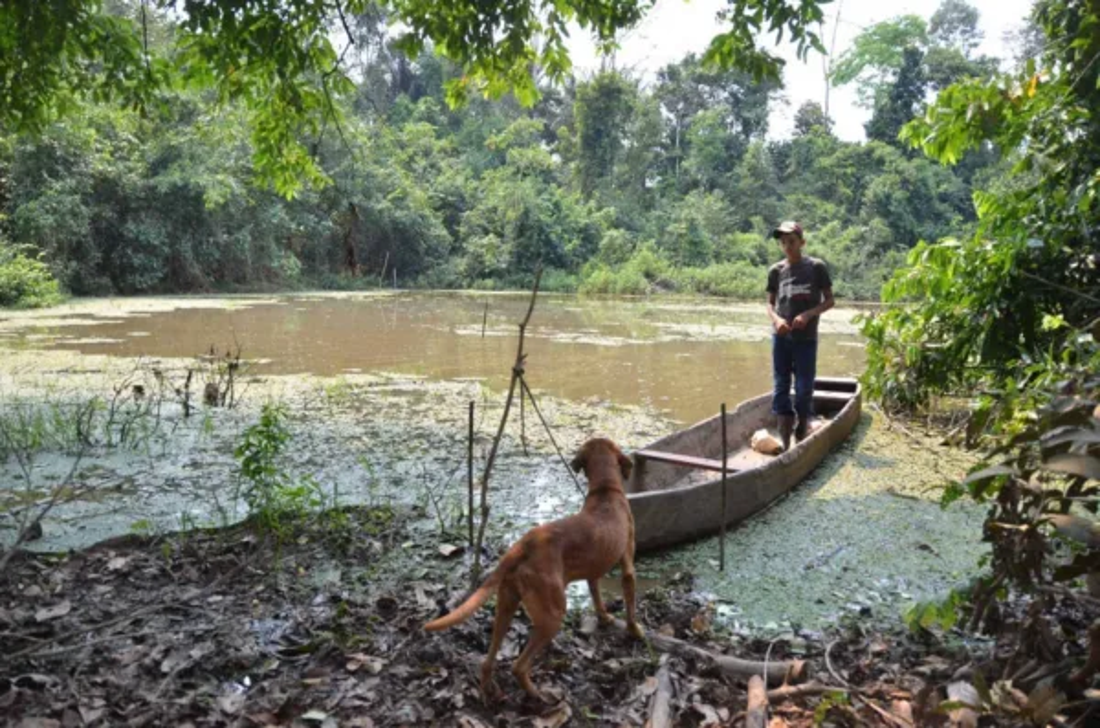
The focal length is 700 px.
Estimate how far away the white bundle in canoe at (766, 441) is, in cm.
566.8
